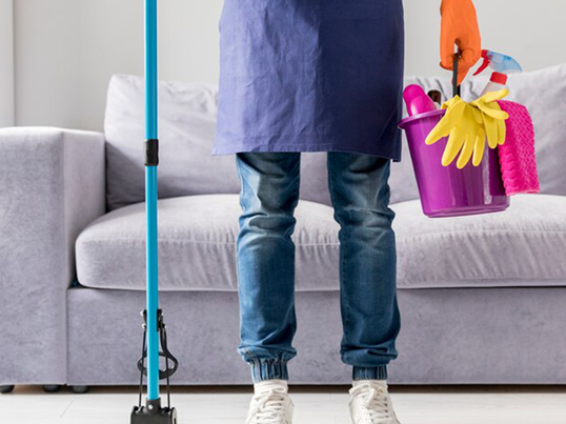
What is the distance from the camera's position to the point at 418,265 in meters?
1.77

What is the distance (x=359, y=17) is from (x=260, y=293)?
509 mm

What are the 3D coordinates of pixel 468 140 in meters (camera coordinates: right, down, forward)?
(0.29, -0.11, 1.29)

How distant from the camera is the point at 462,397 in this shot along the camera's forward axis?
1.80 metres

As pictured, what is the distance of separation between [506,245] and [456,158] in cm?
47

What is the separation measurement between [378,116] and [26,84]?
5.15ft

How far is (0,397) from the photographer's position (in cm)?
177

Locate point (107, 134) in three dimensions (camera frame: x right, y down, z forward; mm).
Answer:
(-493, -219, 2268)

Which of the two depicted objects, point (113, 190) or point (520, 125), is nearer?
point (520, 125)

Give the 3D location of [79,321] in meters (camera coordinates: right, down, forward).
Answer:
(-0.45, 0.24, 1.79)

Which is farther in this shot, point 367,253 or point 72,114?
point 72,114

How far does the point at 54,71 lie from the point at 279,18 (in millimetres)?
1436

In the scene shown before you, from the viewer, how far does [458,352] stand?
1.81 m

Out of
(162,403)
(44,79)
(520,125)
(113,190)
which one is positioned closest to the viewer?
(520,125)

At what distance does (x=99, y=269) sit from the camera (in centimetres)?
177

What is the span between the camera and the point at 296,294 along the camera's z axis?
5.94 ft

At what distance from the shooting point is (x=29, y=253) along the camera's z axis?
1.75m

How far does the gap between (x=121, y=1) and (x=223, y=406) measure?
149cm

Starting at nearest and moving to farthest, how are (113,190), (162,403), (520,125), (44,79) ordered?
1. (520,125)
2. (162,403)
3. (113,190)
4. (44,79)

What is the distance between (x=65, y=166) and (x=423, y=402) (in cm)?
92

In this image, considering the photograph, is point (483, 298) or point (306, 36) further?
point (483, 298)

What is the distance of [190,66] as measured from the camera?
2646 mm

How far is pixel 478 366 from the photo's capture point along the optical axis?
1.82 m
